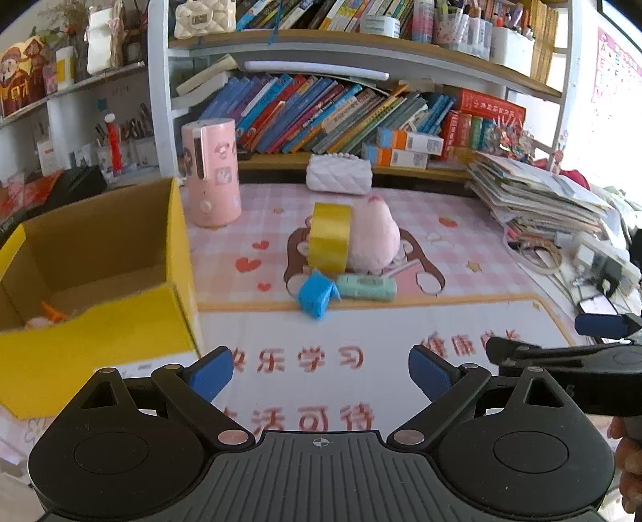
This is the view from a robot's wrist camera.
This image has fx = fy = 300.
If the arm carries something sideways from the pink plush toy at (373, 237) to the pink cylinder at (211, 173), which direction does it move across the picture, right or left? Left
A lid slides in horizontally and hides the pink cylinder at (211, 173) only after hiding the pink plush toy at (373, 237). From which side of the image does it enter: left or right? Right
